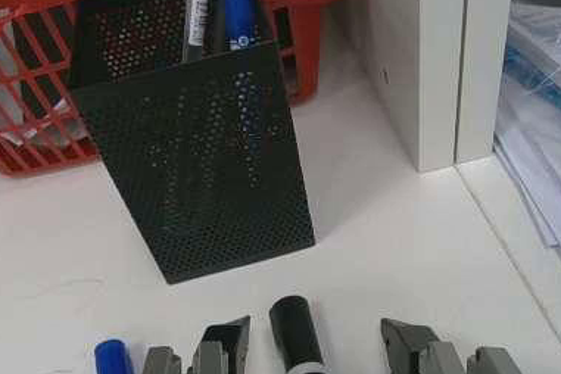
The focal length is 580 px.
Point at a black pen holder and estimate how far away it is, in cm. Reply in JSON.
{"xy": [196, 139], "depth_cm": 21.1}
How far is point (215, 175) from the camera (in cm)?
22.5
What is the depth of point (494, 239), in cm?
25.5
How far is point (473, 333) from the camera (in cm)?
22.6
